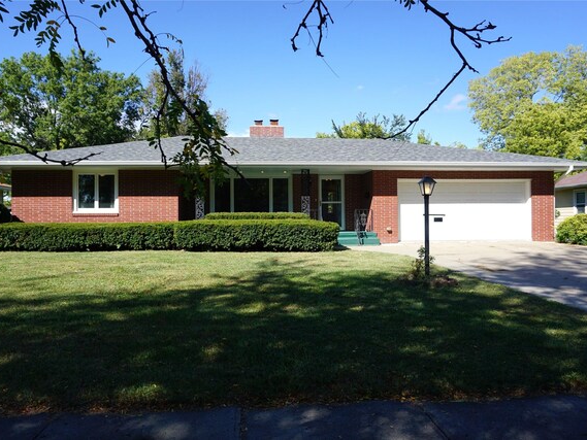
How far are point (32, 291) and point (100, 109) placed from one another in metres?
29.3

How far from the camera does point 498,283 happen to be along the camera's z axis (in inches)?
297

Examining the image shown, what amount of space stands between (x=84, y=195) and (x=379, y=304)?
1300 centimetres

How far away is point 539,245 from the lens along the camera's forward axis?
14.7 meters

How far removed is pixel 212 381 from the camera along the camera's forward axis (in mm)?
3214

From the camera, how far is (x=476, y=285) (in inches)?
283

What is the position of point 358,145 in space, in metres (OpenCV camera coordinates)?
(2.76, -3.16, 18.55)

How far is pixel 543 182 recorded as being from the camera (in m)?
16.4

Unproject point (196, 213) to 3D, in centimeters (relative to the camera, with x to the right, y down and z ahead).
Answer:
(-346, -22, 1536)

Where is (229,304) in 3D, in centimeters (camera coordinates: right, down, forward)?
(-84, 111, 568)

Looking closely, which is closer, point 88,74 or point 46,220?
point 46,220

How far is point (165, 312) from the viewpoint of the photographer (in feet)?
17.0

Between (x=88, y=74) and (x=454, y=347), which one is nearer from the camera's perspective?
(x=454, y=347)

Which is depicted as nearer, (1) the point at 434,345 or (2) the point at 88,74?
(1) the point at 434,345

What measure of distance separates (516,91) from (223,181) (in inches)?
1887

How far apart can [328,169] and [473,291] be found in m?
9.98

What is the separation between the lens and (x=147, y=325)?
464 cm

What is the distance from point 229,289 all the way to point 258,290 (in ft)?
1.50

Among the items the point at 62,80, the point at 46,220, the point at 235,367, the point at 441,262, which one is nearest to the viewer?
the point at 235,367

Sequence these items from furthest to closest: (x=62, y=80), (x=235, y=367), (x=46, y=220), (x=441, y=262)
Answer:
(x=62, y=80) > (x=46, y=220) > (x=441, y=262) > (x=235, y=367)

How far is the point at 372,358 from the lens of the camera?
3.75 metres

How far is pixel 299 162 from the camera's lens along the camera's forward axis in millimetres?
14924

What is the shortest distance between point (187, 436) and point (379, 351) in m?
1.96
